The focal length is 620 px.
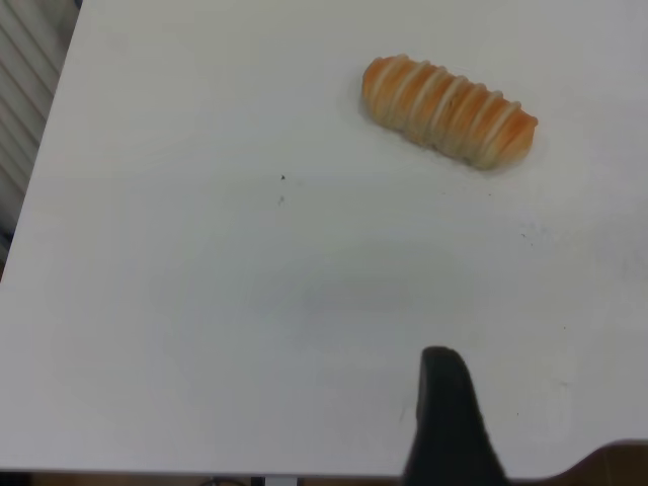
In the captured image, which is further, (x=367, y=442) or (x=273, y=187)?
(x=273, y=187)

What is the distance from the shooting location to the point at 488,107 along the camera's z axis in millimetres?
454

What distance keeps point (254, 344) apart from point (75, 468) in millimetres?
129

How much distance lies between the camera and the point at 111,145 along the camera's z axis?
508 mm

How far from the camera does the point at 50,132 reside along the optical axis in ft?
1.70

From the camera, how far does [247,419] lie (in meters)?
0.39

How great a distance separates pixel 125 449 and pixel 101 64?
345 millimetres

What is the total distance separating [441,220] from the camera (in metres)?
0.45

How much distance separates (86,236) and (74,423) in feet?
0.46

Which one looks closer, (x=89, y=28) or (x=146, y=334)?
(x=146, y=334)

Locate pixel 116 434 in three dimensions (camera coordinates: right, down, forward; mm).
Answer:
(-132, 115, 387)

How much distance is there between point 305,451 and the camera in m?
0.37

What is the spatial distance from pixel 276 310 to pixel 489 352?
143mm

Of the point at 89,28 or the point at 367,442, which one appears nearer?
the point at 367,442

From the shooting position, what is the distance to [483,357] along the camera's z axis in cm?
39.6

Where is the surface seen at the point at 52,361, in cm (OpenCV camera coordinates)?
(-18.4, 7.4, 41.5)

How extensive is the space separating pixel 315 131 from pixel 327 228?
0.09 metres

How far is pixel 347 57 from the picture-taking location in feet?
1.78

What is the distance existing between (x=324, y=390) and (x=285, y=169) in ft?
0.59

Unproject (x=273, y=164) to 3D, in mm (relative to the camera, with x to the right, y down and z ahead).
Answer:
(-45, -67, 489)

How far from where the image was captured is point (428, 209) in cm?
45.9
